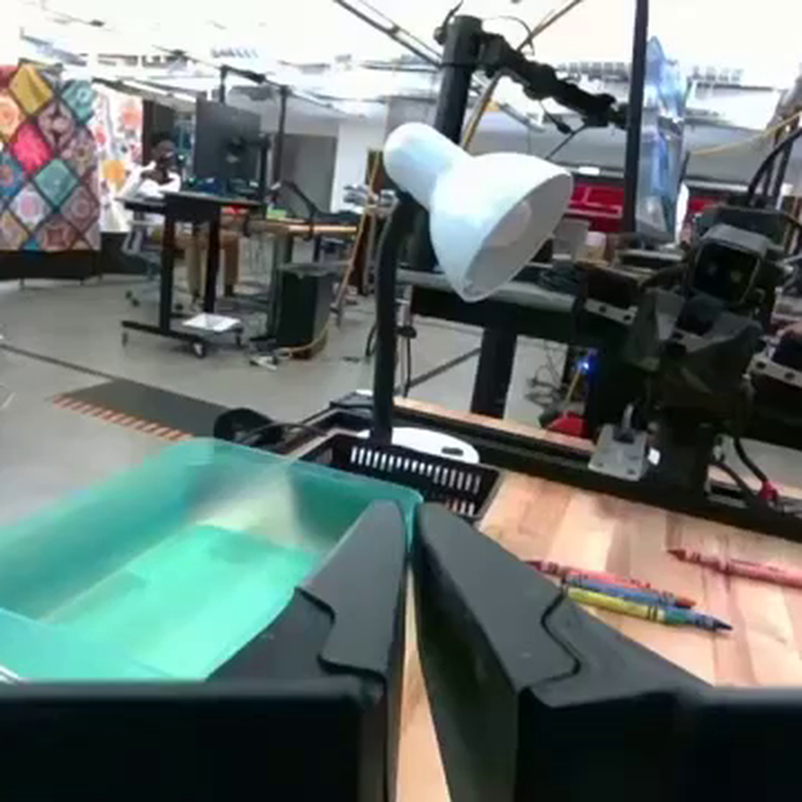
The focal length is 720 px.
Prompt: Please find the distance between the teal tray @ <123, 589> and the gripper's fingertips. A rough figure will do. Say it as you would aloud.
Response: thirty-nine centimetres

